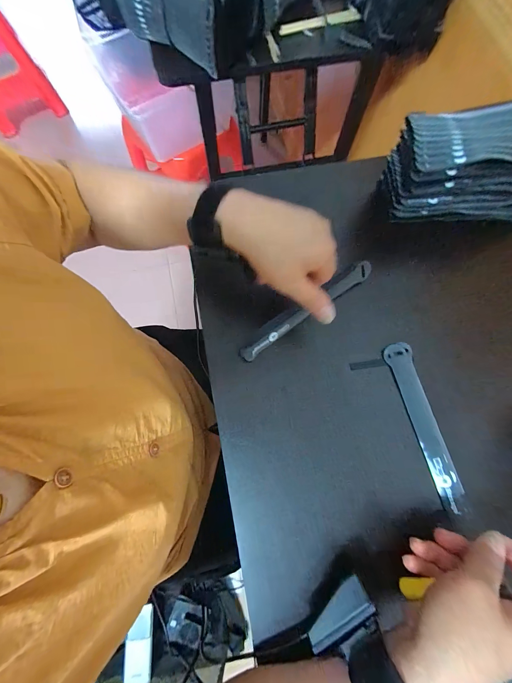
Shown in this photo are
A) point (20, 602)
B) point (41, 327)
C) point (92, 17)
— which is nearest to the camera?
point (20, 602)

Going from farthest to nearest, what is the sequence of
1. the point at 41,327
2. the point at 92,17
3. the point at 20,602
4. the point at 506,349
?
the point at 92,17 → the point at 506,349 → the point at 41,327 → the point at 20,602

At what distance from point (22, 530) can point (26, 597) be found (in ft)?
0.112

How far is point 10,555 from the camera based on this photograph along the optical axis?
15.3 cm

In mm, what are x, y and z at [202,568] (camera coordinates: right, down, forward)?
(-83, 356, 412)

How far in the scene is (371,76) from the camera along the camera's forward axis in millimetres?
526

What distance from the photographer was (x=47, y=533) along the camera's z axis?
0.550 feet

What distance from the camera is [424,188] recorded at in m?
0.321

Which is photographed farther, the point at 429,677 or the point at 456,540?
the point at 456,540

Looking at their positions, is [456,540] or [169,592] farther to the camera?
[169,592]

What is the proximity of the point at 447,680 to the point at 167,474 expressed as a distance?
0.257 metres

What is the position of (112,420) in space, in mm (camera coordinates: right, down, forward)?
(-124, 68, 228)

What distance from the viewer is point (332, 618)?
0.768ft

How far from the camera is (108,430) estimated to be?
0.224 m

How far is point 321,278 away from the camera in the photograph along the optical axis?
280mm

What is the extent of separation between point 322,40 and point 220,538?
2.914ft

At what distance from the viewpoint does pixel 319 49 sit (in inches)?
18.73

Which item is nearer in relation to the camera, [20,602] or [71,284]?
[20,602]

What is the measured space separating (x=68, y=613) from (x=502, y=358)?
0.563m

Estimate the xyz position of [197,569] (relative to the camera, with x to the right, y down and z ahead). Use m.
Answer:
(-0.091, 0.354, 0.408)

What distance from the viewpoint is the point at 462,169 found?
293 millimetres

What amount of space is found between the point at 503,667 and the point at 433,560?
0.068 metres
